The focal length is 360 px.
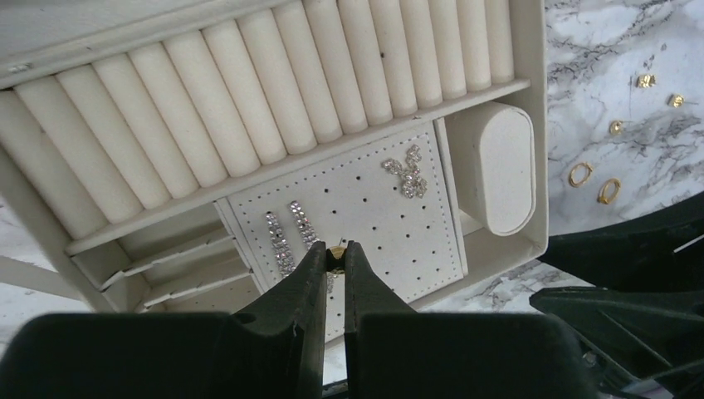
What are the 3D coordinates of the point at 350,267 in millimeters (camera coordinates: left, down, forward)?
(2, 20, 111)

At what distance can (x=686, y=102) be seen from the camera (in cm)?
32.0

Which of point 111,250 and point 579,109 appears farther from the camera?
point 579,109

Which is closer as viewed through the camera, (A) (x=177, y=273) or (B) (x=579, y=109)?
(A) (x=177, y=273)

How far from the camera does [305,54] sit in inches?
5.82

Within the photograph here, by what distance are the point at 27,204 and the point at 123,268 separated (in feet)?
0.169

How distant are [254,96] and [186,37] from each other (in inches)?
1.24

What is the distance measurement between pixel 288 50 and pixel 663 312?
0.777ft

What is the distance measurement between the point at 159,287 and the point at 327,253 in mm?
105

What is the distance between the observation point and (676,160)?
347 mm

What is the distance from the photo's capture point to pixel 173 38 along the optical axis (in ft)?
0.429

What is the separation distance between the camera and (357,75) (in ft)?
0.522

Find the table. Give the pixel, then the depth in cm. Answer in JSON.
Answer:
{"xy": [598, 51], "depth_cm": 27.1}

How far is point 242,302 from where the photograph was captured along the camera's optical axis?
0.594 feet

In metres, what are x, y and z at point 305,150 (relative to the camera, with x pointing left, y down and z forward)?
(0.022, -0.024, 0.162)

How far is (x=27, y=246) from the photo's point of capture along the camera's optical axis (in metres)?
0.207

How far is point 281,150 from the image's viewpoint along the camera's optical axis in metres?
0.160

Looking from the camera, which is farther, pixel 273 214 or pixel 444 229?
pixel 444 229
